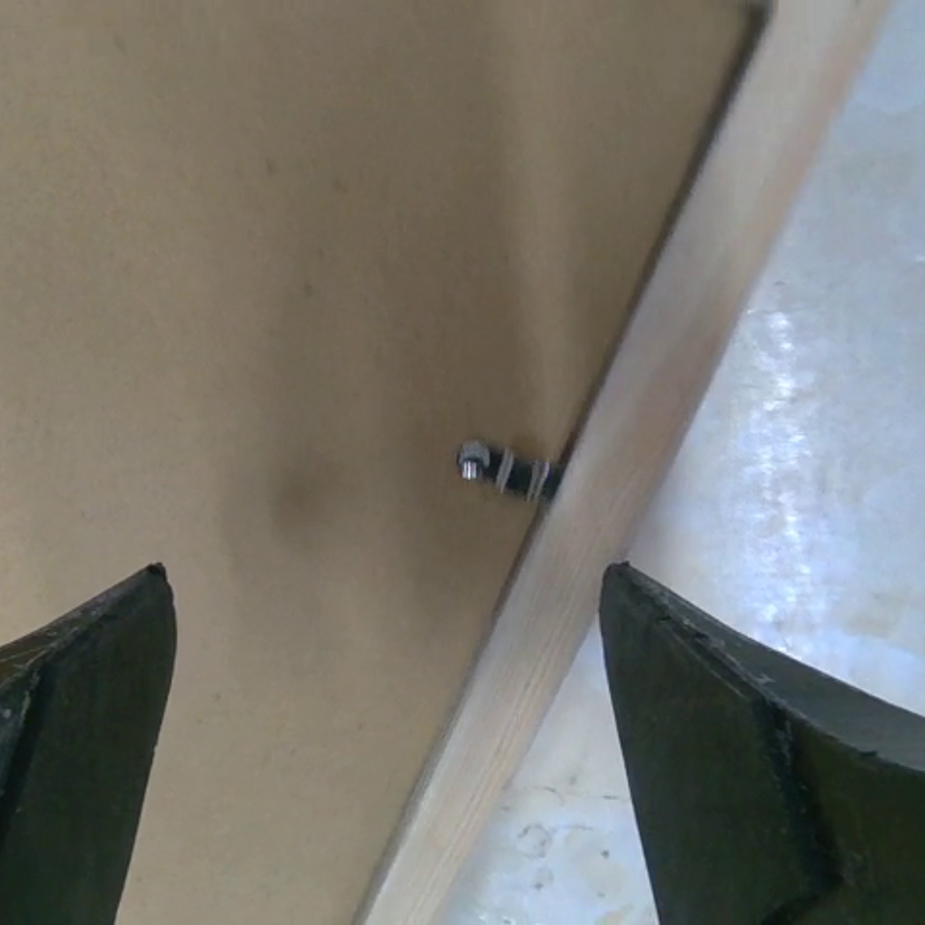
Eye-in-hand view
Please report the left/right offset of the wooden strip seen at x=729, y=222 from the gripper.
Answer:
It comes to 6.2 cm right.
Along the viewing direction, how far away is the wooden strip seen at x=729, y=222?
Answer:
Looks like 15.1 cm.
